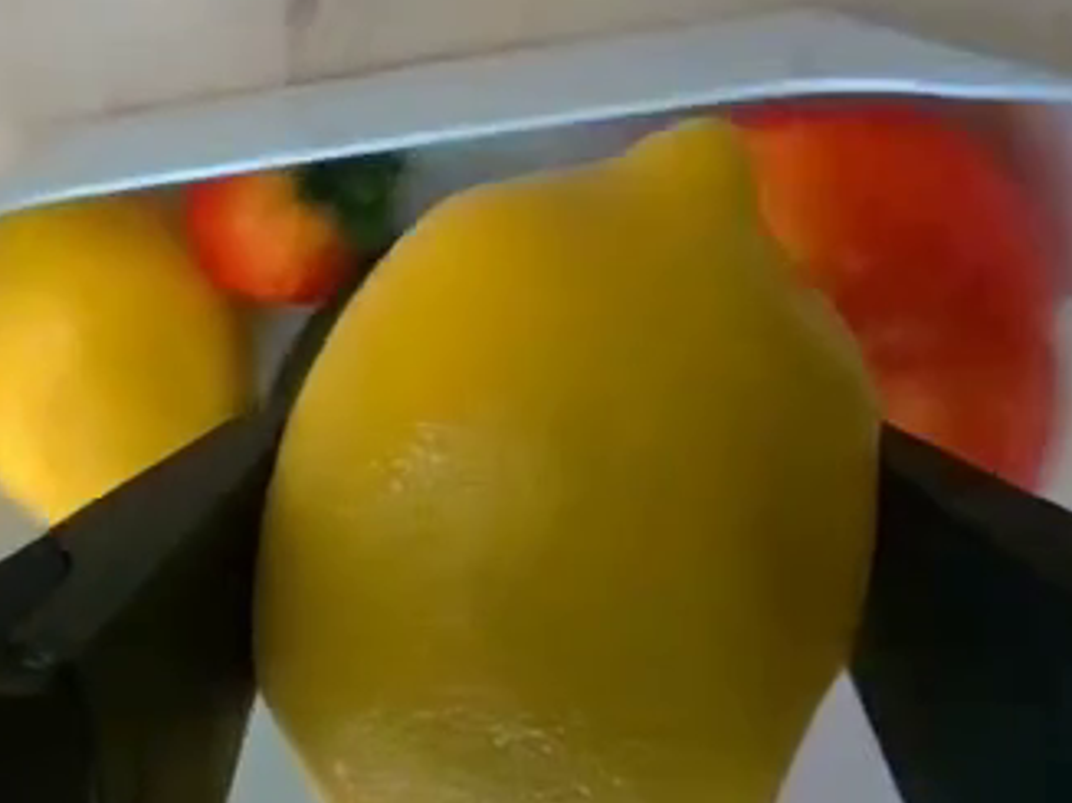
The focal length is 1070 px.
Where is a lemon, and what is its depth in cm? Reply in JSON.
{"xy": [565, 529], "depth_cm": 7.7}
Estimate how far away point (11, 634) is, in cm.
6.0
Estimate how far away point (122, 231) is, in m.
0.168
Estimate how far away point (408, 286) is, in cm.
8.5
